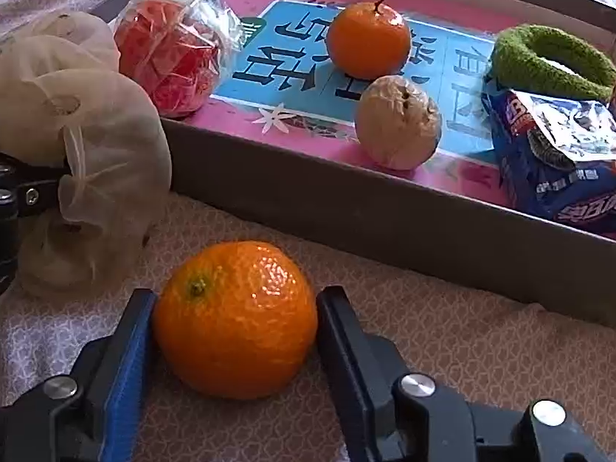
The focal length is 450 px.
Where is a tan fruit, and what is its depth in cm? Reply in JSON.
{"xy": [397, 123], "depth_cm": 14.3}
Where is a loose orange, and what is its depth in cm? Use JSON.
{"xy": [236, 317], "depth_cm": 9.6}
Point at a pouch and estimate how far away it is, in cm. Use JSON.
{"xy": [68, 118], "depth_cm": 11.3}
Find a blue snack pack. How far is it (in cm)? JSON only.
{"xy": [570, 162], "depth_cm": 11.7}
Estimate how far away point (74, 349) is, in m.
0.119
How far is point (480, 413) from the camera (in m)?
0.070
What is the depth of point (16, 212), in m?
0.095
